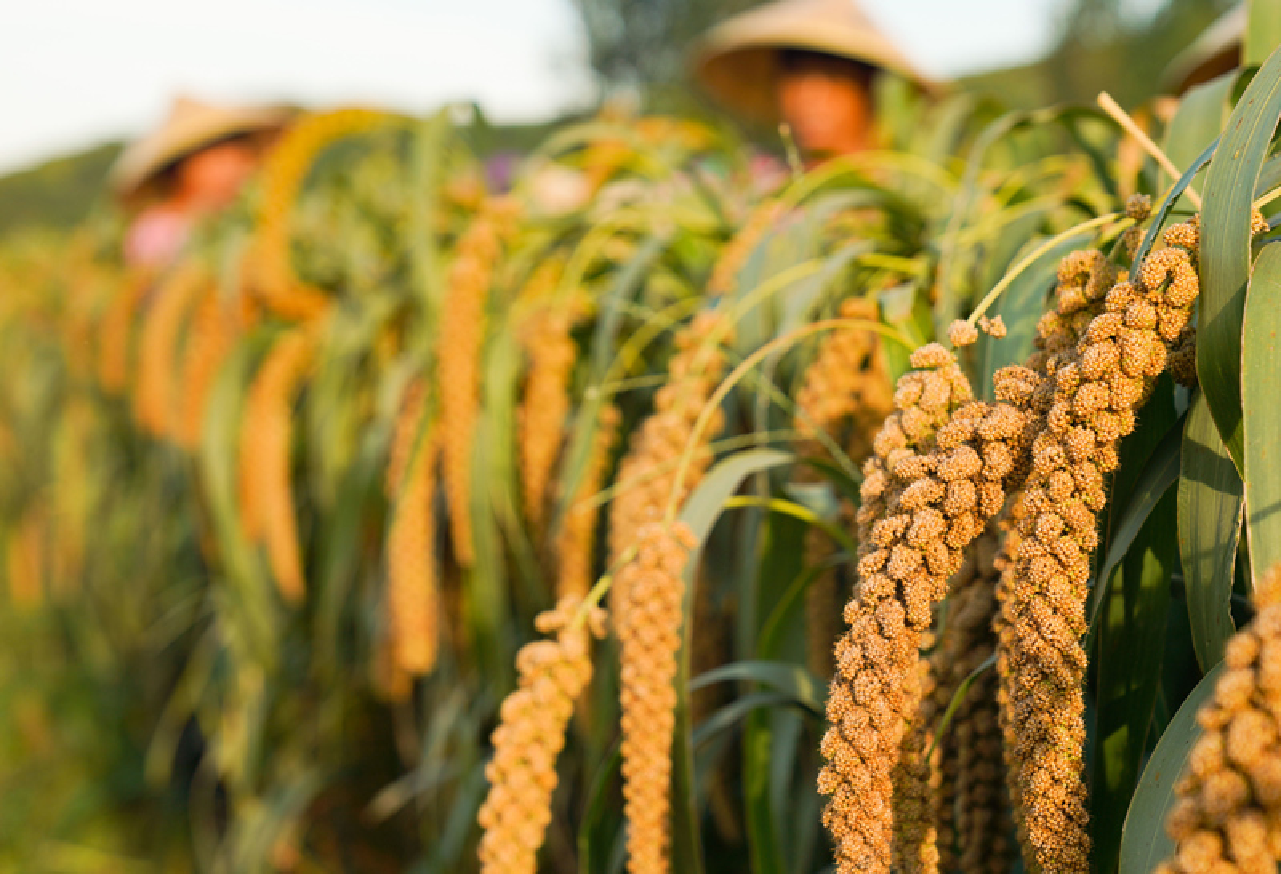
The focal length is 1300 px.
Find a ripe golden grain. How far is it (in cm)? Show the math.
Location: (465, 360)
Edge pixels: (458, 562), (487, 204)
Size in pixels = √((487 − 458)² + (562 − 204)²) = 359 px
Real size ≈ 25.1 cm
Depth = focal length × real size / size in pixels = 1300 × 25.1 / 359 = 90.9 cm
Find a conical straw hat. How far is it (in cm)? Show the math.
Location: (188, 138)
Edge pixels: (108, 176), (290, 109)
Size in pixels = √((290 − 108)² + (176 − 109)²) = 194 px
Real size ≈ 38.6 cm
Depth = focal length × real size / size in pixels = 1300 × 38.6 / 194 = 258.7 cm
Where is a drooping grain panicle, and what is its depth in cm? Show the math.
Location: (905, 585)
Edge pixels: (843, 868), (953, 359)
Size in pixels = √((953 − 843)² + (868 − 359)²) = 521 px
Real size ≈ 18.7 cm
Depth = focal length × real size / size in pixels = 1300 × 18.7 / 521 = 46.7 cm
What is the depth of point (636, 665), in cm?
58.4
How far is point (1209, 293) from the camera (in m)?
0.463
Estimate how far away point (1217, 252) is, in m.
0.461
